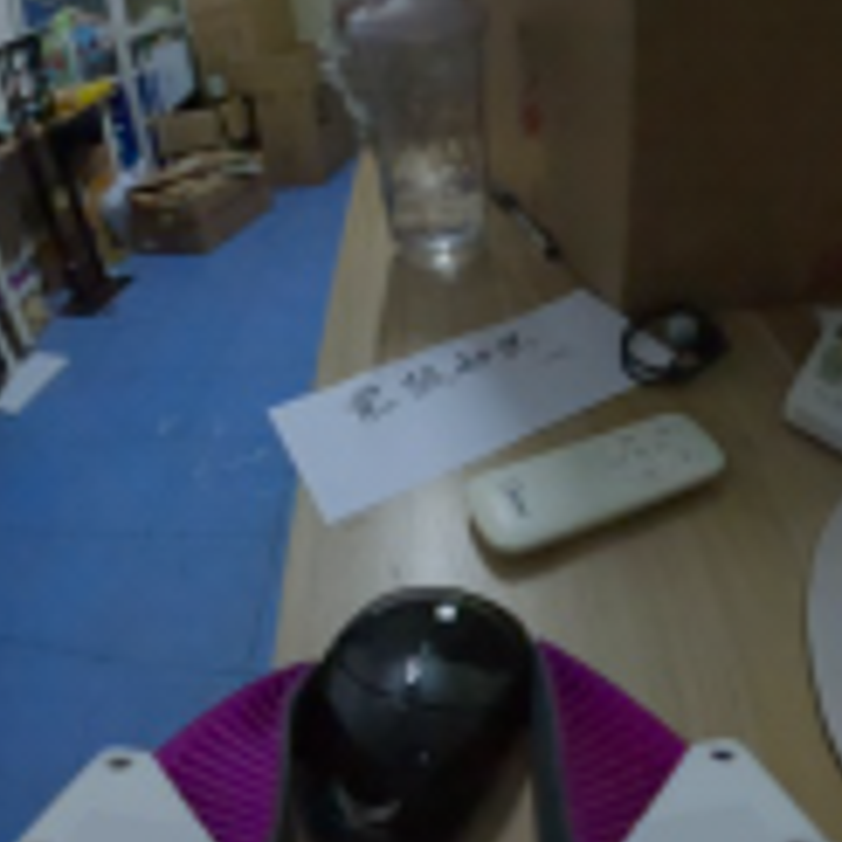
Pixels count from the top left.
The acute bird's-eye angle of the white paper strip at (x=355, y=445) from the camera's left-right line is 28°.
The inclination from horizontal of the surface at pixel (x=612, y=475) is 1°.
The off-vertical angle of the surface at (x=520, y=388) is 90°.
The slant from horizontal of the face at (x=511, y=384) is 1°.
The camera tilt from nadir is 49°.
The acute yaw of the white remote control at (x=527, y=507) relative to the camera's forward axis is 76°.
